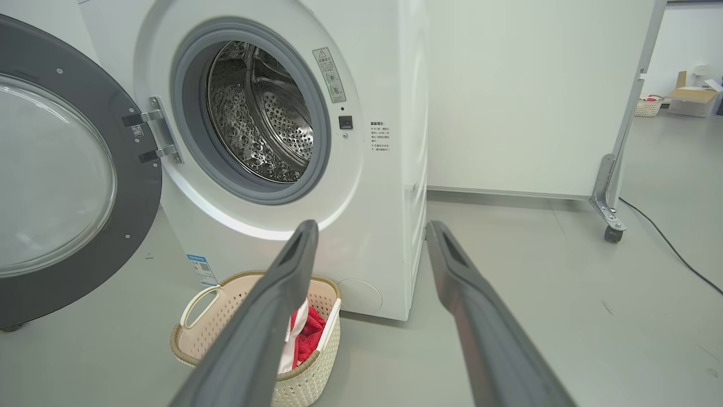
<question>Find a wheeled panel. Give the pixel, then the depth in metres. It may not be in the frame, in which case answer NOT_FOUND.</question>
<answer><536, 96>, 0.873 m</answer>
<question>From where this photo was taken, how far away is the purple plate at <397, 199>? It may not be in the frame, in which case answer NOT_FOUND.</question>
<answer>NOT_FOUND</answer>
